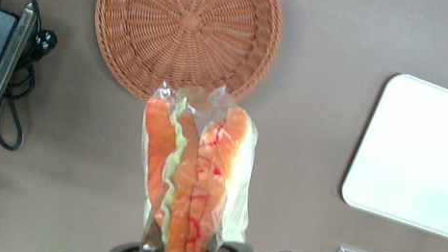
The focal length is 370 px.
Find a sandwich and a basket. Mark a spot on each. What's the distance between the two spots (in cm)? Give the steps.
Sandwich: pixel (192, 197), depth ≈ 13.8 cm
Basket: pixel (188, 12), depth ≈ 61.9 cm
Gap across the image ≈ 16.4 cm
Depth gap = 61.9 − 13.8 = 48.1 cm
Distance = √(gap across the image² + depth gap²) = √(16.4² + 48.1²) = 50.8 cm
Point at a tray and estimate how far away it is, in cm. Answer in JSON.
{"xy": [438, 163], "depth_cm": 69.6}
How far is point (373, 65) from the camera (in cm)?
66.5
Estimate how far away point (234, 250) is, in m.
0.116
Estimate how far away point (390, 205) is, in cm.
70.5
